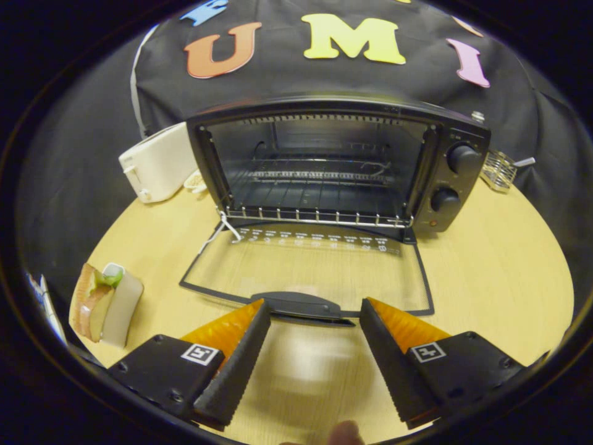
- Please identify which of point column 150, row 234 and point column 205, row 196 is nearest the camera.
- Point column 150, row 234.
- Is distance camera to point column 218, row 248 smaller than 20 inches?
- Yes.
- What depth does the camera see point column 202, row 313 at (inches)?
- Approximately 8.1 inches.
